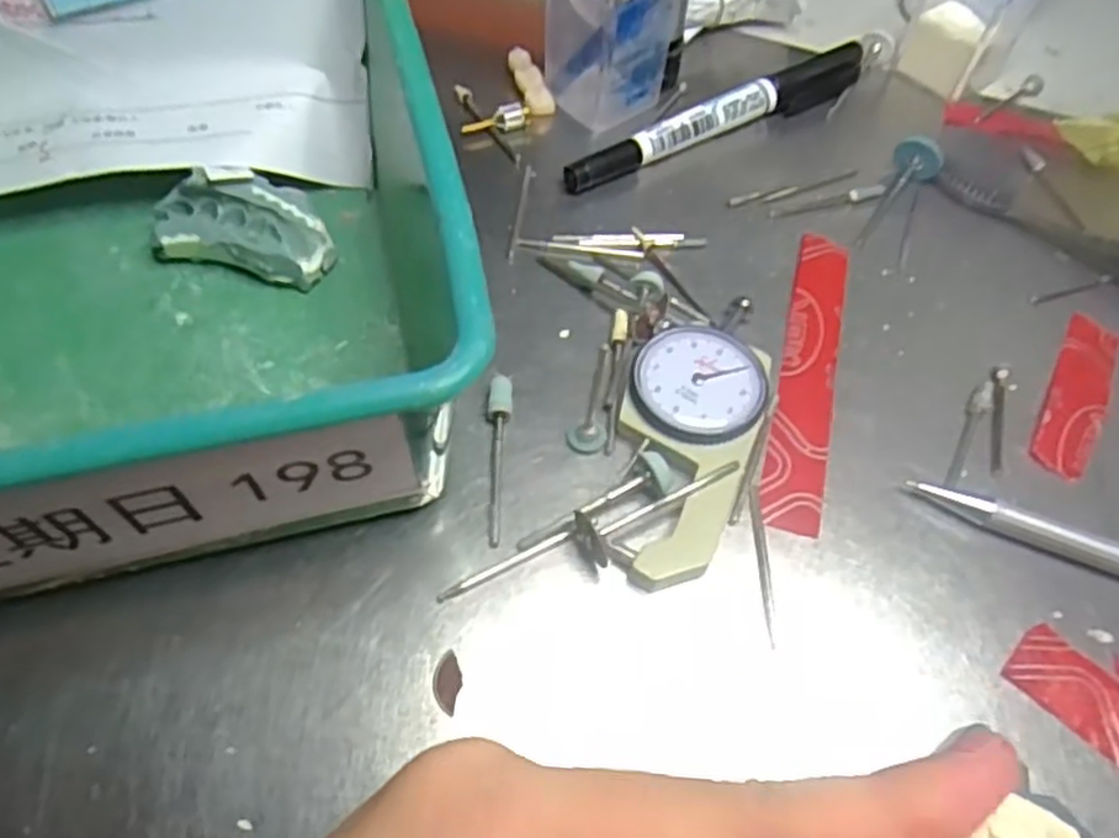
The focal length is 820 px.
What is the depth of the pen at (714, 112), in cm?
30.1
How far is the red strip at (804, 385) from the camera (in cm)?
24.4
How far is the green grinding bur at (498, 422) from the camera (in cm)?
21.7
